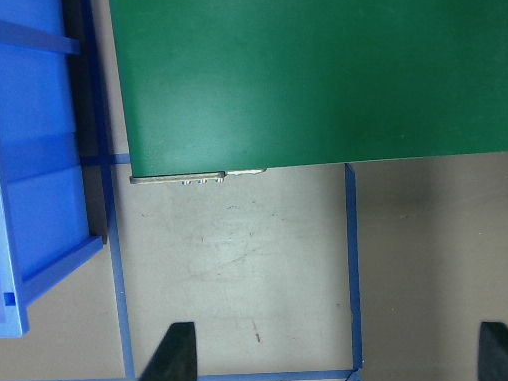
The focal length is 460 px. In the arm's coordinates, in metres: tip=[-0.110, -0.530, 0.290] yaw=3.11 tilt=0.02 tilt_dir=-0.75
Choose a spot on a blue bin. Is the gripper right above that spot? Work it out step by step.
Blue bin: at (37, 240)
Where the gripper would land: (325, 193)
Error right in the image ≈ -0.236 m
Error up in the image ≈ -0.019 m
Image right, in the arm's axes = (cos(yaw), sin(yaw)) = (cos(3.11), sin(3.11)) = (-1.000, 0.032)
Image up, in the arm's axes = (-sin(yaw), cos(yaw)) = (-0.032, -1.000)
Move = error right × image right + error up × image up = -0.236 × (-1.000, 0.032) + (-0.019) × (-0.032, -1.000) = (0.237, 0.011) m
Goal = tip + move = (-0.110, -0.530) + (0.237, 0.011) = (0.127, -0.519) m
Distance to move = √(0.237² + 0.011²) = 0.237 m
Lined up (within 0.02 m)? 0.237 ≥ 0.02, so no
